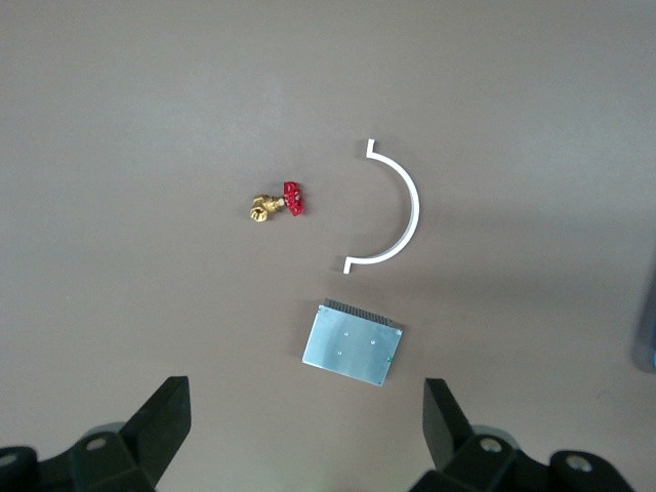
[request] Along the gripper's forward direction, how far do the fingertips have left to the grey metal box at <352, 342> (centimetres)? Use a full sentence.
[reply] Along the tool axis, the grey metal box at <352, 342> sits beyond the tool tip by 42.7 centimetres.
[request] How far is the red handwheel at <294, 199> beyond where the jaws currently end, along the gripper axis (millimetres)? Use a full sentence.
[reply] The red handwheel at <294, 199> lies ahead of the gripper tips, along the gripper axis, by 405 millimetres.
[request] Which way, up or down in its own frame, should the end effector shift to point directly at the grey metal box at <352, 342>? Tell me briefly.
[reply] Move down.
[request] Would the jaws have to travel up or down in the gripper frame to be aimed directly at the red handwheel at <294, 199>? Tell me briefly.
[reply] Move up.
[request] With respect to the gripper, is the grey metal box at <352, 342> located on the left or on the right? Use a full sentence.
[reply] The grey metal box at <352, 342> lies to the gripper's right.
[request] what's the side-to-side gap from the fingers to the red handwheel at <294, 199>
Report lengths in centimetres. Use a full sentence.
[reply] The lateral offset of the red handwheel at <294, 199> from the gripper fingertips is 4.2 centimetres left.
